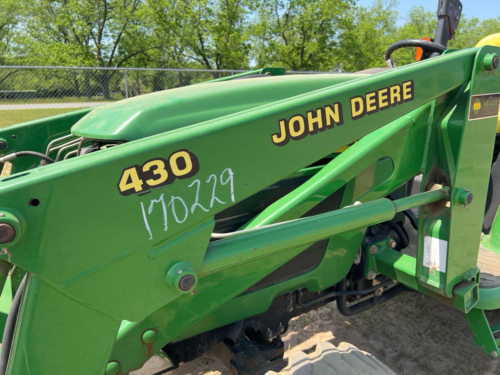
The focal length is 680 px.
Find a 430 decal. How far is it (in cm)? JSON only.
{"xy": [158, 172], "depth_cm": 160.4}
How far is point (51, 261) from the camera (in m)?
1.531
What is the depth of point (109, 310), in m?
1.638
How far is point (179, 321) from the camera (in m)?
2.027
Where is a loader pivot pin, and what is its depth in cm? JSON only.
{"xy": [182, 277], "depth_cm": 167.4}
